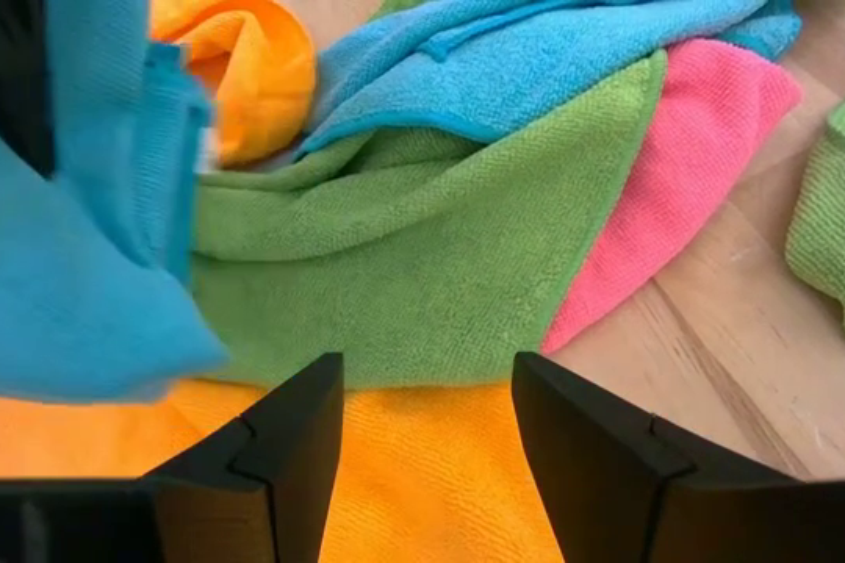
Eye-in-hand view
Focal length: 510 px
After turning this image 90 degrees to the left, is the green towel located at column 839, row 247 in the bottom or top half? top
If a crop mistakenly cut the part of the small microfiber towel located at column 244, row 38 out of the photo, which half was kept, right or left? right
